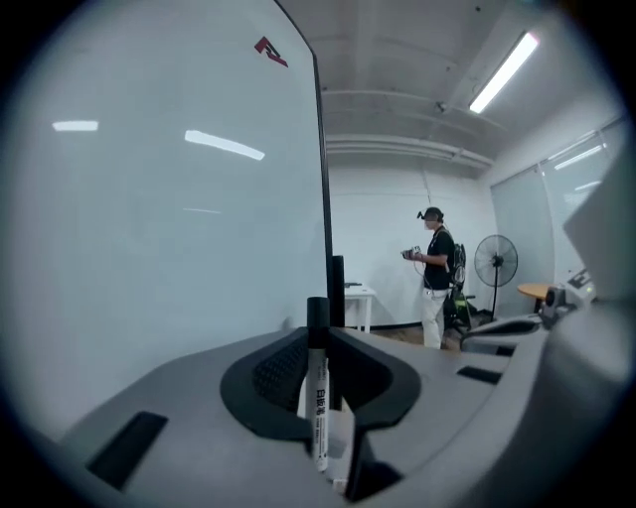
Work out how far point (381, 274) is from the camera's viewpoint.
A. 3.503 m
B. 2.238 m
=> B
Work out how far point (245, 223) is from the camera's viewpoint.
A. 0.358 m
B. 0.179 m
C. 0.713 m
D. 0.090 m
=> D
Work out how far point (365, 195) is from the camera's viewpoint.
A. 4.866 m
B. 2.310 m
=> B
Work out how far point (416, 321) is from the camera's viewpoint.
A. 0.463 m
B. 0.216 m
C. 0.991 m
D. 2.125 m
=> D
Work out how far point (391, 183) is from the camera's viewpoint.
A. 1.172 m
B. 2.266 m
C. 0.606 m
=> B
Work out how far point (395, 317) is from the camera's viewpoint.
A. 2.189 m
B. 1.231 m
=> A
